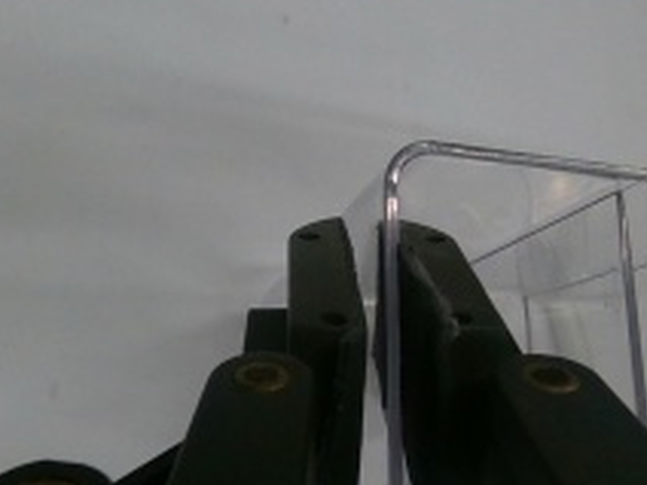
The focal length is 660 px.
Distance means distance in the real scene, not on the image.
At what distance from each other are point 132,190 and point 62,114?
0.027m

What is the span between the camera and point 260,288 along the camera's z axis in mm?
203

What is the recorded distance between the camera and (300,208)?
21.5 cm

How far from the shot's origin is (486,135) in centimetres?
26.7

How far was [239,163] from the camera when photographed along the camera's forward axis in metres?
0.206

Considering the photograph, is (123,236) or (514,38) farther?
(514,38)

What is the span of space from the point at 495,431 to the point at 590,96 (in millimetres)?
275

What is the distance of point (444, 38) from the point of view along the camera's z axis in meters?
0.262

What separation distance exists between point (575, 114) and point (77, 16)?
0.712 ft

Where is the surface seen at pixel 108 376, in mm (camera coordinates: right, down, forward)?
(-57, 36, 173)

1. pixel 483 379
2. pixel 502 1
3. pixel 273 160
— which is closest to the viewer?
pixel 483 379

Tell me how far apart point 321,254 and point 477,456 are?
0.043m

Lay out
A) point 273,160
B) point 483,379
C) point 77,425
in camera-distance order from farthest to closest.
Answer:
1. point 273,160
2. point 77,425
3. point 483,379

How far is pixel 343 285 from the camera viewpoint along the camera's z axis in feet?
0.324

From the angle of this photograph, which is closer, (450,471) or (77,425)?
(450,471)

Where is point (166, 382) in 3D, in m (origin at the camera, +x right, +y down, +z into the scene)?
(-0.044, 0.039, 0.181)

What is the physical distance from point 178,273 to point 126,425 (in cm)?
4.4

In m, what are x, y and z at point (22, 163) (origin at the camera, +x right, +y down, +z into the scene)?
(-0.078, -0.021, 0.171)

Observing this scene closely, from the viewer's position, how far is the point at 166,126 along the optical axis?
195 mm

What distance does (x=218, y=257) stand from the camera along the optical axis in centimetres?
19.6

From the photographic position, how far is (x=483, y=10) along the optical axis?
277 millimetres

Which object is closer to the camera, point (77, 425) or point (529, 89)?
point (77, 425)
